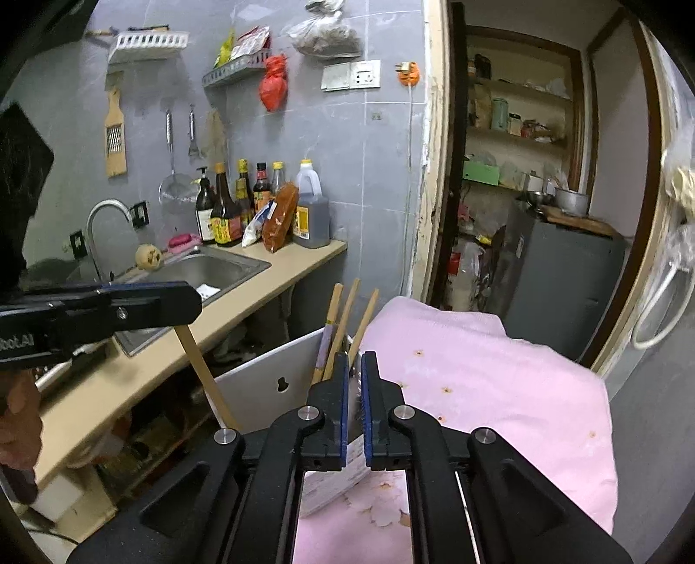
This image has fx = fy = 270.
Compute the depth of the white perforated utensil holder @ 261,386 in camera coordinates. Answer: 0.190 m
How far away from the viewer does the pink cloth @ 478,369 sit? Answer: 0.368 m
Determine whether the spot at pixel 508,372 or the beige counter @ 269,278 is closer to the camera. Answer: the spot at pixel 508,372
